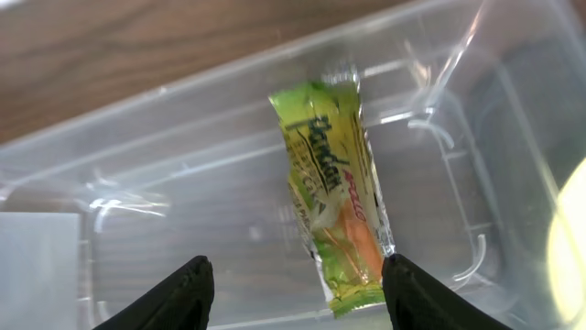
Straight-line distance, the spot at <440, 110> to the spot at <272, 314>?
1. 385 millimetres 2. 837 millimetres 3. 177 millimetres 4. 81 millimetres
3
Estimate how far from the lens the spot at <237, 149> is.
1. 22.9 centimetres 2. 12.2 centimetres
1
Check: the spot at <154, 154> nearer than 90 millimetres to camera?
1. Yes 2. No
2
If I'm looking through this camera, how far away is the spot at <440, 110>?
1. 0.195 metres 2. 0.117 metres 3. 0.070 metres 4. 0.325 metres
1
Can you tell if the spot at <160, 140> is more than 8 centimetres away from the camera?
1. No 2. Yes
2
